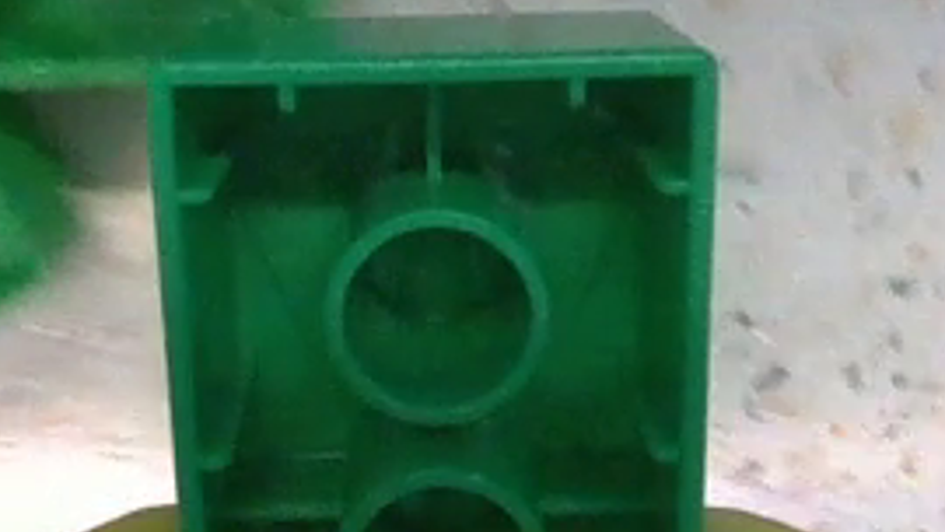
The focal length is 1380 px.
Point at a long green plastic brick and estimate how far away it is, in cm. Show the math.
Location: (439, 229)
Edge pixels: (180, 465), (698, 465)
Size in the image = 698 - 180 = 518 px
Actual size ≈ 2.9 cm
Depth = focal length · actual size / size in the image = 1380 · 2.9 / 518 = 7.7 cm
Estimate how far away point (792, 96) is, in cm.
13.3
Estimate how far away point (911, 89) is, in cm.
13.3
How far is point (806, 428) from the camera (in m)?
0.138
